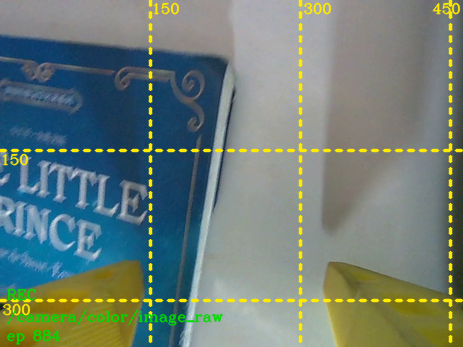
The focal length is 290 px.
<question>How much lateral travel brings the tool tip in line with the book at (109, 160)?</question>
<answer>Left 0.04 m</answer>
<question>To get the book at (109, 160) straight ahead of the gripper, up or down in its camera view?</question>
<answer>Up</answer>
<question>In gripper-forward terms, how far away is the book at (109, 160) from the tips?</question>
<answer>0.02 m</answer>
